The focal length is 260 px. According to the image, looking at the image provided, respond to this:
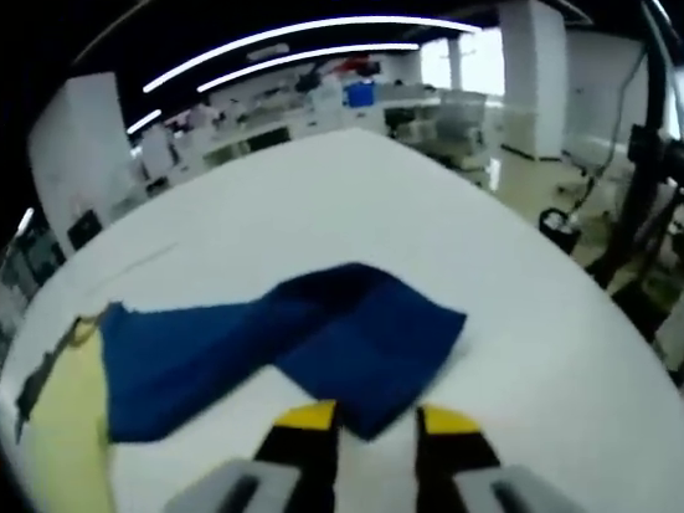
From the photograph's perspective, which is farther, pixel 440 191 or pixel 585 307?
pixel 440 191

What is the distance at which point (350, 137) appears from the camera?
28.92 inches

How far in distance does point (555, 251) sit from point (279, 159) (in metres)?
0.643

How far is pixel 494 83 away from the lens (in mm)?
3559

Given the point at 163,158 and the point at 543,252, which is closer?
the point at 543,252

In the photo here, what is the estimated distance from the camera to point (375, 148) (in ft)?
1.811

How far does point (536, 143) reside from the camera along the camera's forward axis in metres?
2.638

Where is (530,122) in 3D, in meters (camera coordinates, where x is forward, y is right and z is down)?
(2.486, 2.424, -1.909)

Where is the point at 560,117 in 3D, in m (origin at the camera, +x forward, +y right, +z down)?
(2.449, 3.116, -2.235)

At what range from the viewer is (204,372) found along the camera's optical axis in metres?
0.149

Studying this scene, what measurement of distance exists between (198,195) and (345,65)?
6733mm

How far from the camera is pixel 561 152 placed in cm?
289.5

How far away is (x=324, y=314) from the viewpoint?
0.552 ft

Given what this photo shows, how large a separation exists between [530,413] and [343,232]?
0.742 ft

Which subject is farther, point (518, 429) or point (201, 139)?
point (201, 139)

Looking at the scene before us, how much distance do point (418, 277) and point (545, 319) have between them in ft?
0.332

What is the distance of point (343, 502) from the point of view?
80 mm

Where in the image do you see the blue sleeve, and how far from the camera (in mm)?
(299,342), 160 mm
